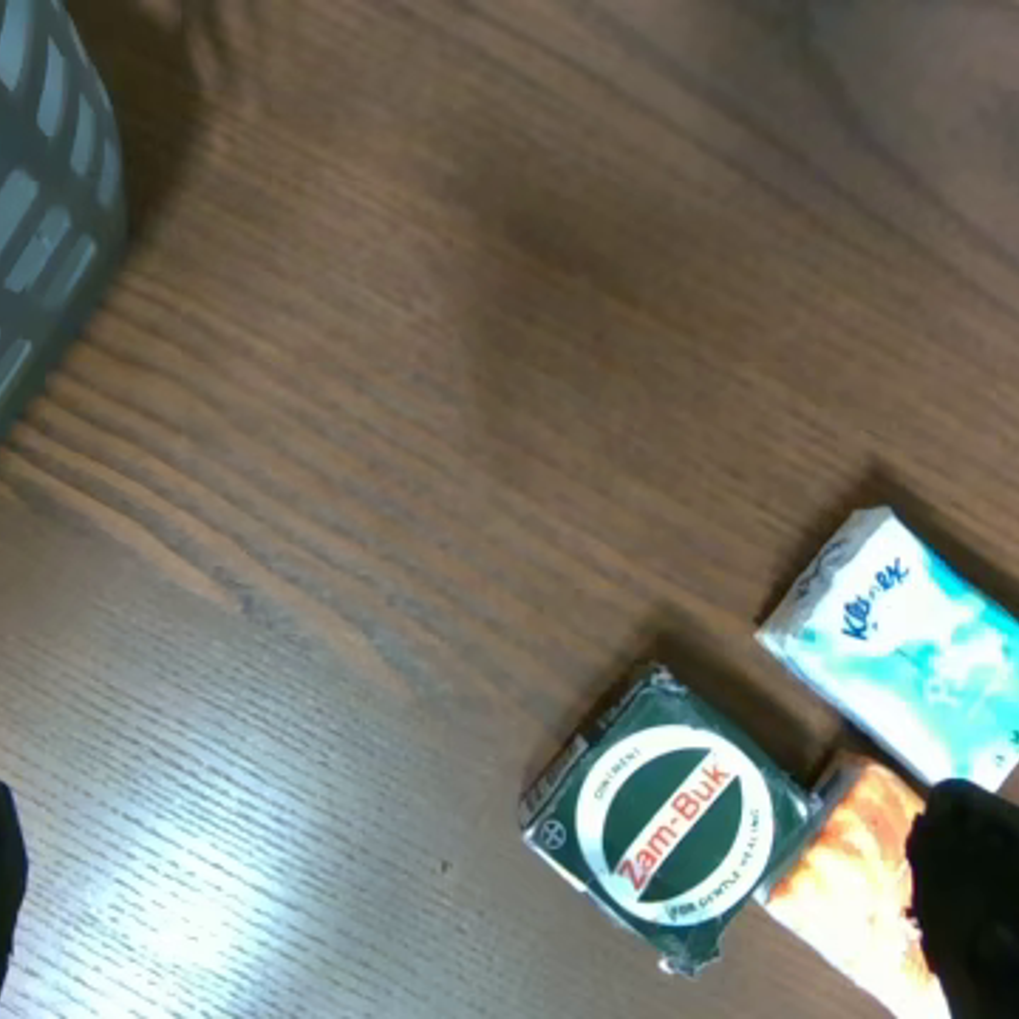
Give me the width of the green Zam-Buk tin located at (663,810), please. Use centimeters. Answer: 6.4 centimeters
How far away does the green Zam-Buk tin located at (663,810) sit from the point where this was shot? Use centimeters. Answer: 26.1 centimeters
